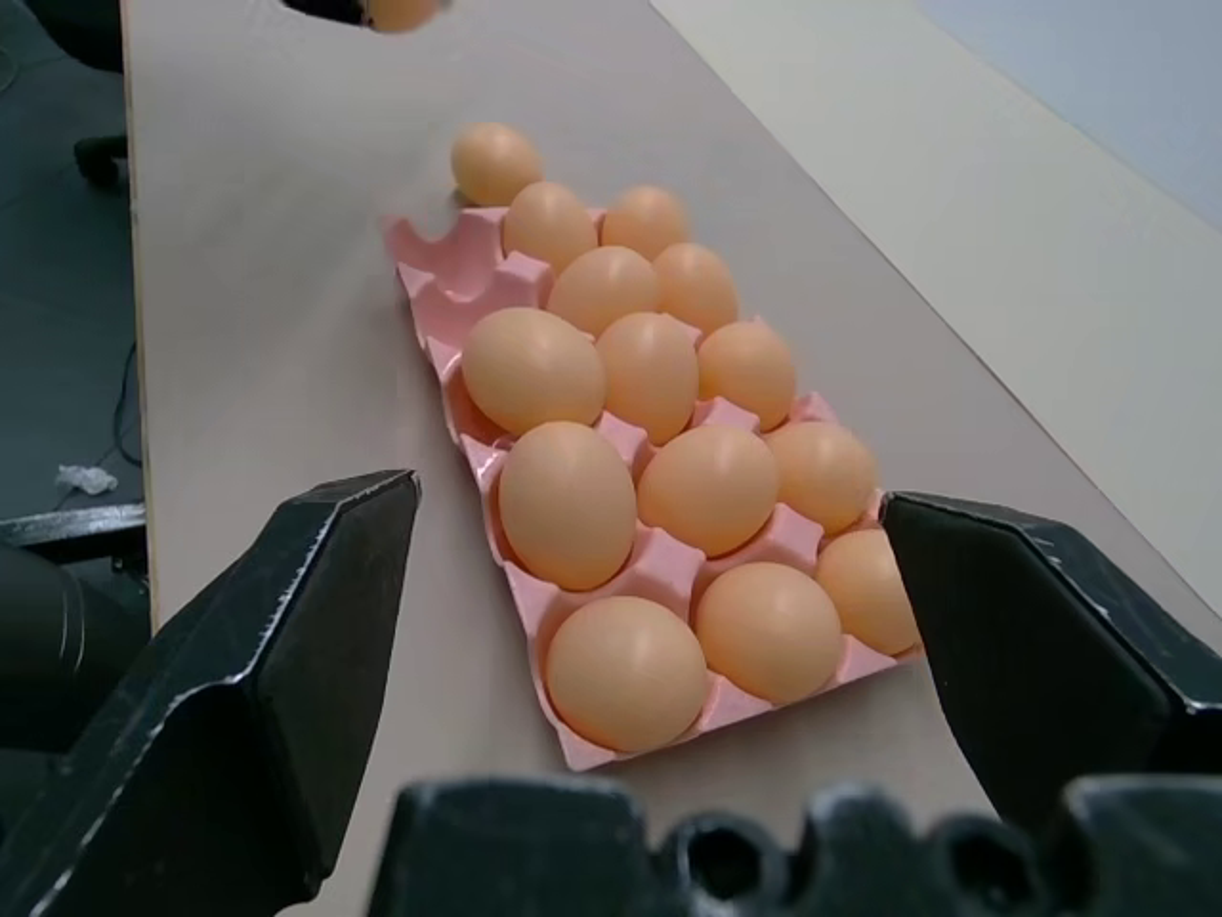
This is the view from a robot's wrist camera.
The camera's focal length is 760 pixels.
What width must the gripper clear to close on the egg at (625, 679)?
about 4.1 centimetres
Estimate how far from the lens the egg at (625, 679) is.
about 18.6 centimetres
